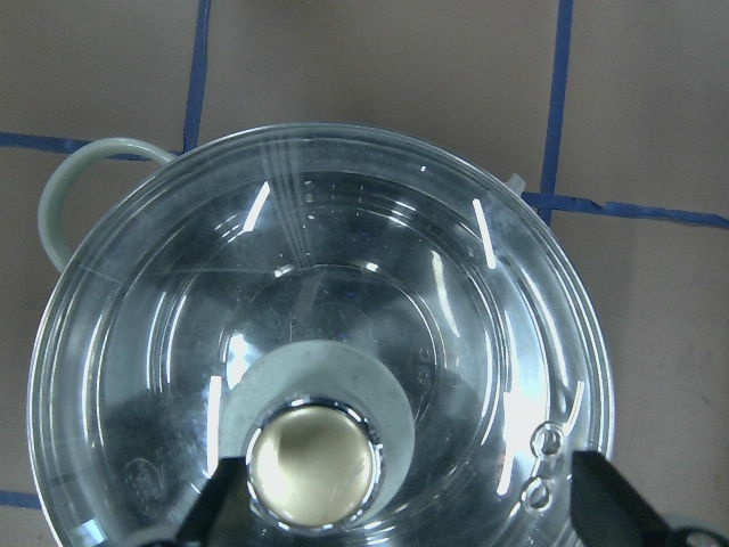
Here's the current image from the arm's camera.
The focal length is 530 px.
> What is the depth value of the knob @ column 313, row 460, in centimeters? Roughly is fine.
16 cm
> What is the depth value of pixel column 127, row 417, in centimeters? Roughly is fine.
24 cm
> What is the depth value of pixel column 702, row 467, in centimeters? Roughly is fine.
37 cm
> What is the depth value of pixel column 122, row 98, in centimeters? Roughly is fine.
35 cm
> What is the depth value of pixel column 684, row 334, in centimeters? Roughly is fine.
37 cm
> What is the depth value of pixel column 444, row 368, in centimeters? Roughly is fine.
27 cm
